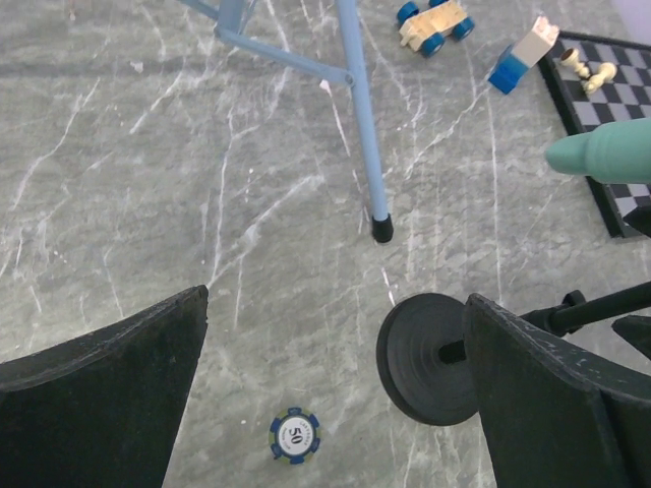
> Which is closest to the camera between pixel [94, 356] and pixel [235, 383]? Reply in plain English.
Pixel [94, 356], I think.
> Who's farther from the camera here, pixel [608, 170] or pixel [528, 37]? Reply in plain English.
Pixel [528, 37] is farther.
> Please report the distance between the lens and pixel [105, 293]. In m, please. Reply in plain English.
Approximately 0.326 meters.
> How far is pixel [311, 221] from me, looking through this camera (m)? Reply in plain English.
Roughly 0.400 meters.
